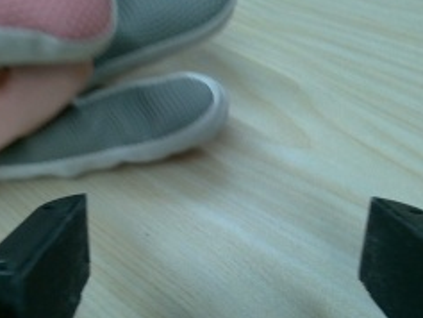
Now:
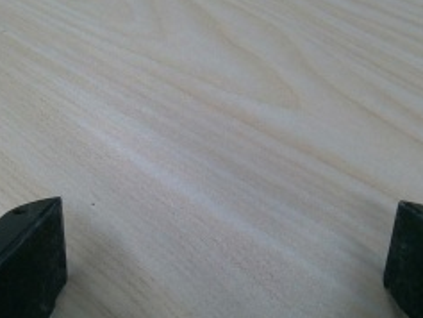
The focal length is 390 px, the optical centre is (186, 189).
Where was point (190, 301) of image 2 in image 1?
[228, 309]
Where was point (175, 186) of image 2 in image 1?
[211, 218]
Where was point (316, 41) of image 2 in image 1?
[323, 89]
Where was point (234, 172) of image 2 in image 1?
[258, 204]
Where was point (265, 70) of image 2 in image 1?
[280, 117]
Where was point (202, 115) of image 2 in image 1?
[230, 157]
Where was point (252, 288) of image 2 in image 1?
[277, 298]
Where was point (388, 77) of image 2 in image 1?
[385, 117]
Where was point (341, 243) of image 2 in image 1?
[348, 260]
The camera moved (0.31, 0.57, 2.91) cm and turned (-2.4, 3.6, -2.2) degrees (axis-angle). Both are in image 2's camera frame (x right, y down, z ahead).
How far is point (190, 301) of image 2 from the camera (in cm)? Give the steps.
In image 1: (228, 309)
Lens distortion: small
Corrected for the turn = (228, 309) rotated by (2.4, -3.6, 2.2) degrees = (199, 292)
Parallax in x = 199 − 190 = 9 px, too small to triangulate
Estimated depth ≈ 9.9 cm
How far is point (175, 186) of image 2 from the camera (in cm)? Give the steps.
In image 1: (211, 218)
Lens distortion: small
Corrected for the turn = (211, 218) rotated by (2.4, -3.6, 2.2) degrees = (186, 202)
Parallax in y = 202 − 186 = 16 px
Pixels from centre = 202 − 189 = 13 px
Depth = (focal length × move down − pixels from centre × move ahead) / parallax = (390 × 0.57 − 13 × 2.91) / 16 = (222.3 − 37.83) / 16 = 184.47 / 16 = 11.5 cm
